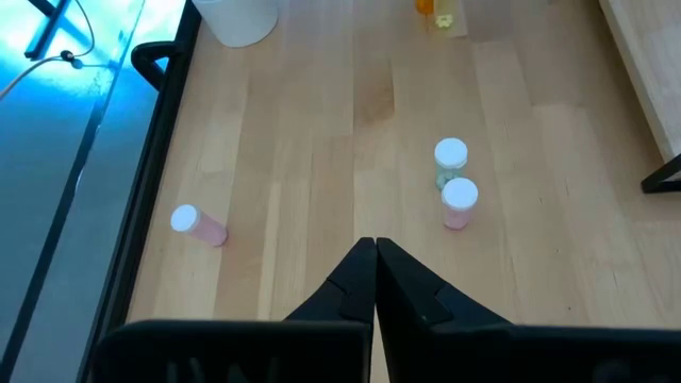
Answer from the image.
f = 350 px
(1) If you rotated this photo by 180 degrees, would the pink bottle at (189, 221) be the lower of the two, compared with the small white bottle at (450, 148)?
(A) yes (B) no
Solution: B
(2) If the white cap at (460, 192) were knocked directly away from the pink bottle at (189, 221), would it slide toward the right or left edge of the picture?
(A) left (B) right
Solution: B
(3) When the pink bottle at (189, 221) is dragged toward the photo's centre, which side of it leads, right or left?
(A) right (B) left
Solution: A
